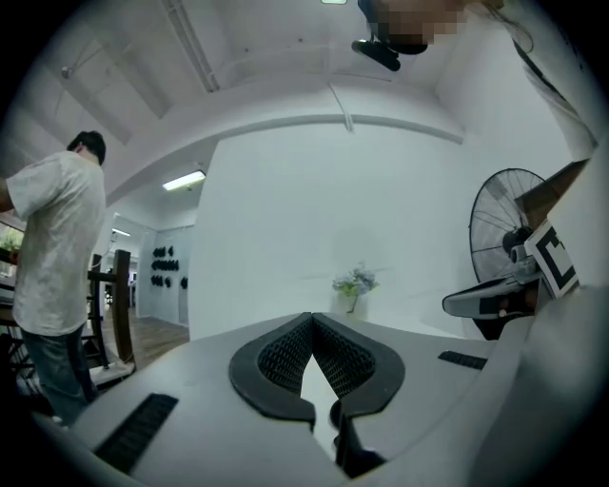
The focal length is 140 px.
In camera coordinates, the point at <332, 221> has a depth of 704 mm.
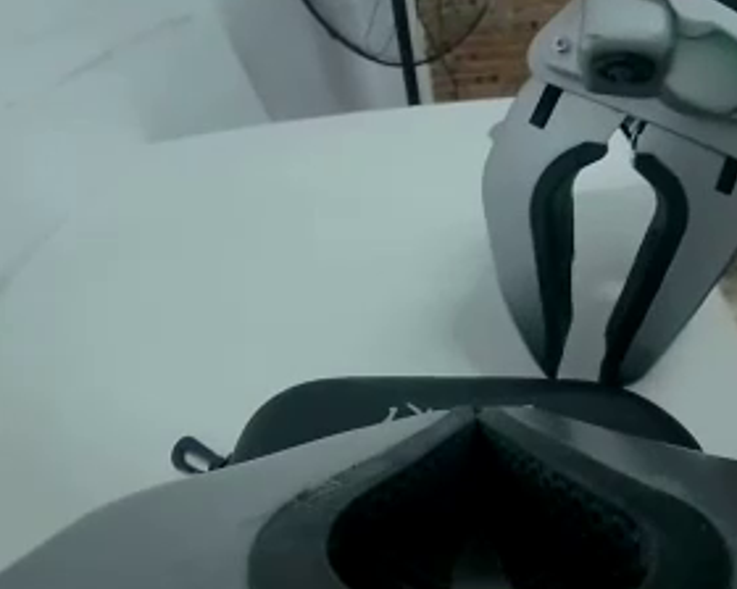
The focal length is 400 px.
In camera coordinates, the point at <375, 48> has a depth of 790 mm.
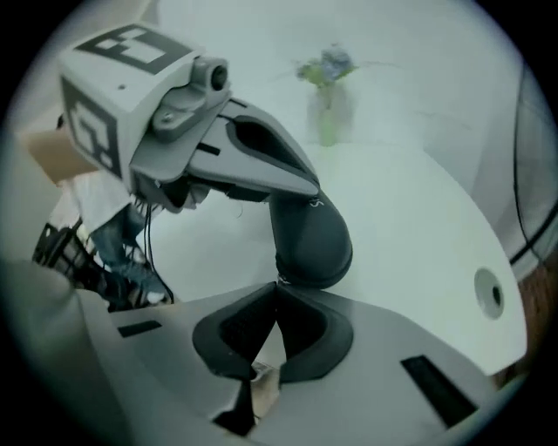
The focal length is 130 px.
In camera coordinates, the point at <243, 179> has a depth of 96 mm.
